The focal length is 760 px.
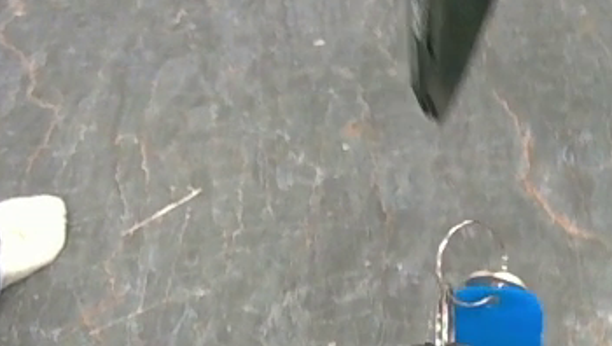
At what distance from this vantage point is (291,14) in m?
0.780

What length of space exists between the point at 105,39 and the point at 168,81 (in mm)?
98

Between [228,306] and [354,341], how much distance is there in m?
0.096

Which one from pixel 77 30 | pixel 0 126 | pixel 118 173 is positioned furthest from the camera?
pixel 77 30

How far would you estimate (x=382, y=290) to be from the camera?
539 mm

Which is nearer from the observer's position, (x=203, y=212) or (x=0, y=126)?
(x=203, y=212)

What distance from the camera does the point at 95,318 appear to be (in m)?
0.561

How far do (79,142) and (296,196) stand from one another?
0.665ft

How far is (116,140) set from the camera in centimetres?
68.7

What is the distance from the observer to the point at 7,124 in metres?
0.721

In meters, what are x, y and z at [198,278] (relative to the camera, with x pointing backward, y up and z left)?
(-0.572, -0.078, 0.076)

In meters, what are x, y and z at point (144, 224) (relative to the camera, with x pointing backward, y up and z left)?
(-0.617, -0.042, 0.121)

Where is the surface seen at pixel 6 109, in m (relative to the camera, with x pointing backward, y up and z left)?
(-0.736, 0.052, 0.258)

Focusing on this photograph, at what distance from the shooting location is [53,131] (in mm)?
707

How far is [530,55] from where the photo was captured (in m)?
0.692

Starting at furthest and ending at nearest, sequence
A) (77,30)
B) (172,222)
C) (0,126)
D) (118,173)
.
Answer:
(77,30) → (0,126) → (118,173) → (172,222)

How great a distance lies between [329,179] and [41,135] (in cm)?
25.8

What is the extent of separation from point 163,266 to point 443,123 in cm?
25.5

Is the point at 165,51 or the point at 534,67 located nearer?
the point at 534,67

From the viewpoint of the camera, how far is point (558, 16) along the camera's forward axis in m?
0.725

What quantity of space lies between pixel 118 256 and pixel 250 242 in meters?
0.099

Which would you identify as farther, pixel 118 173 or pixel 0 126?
pixel 0 126

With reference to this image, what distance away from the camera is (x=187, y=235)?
602 mm
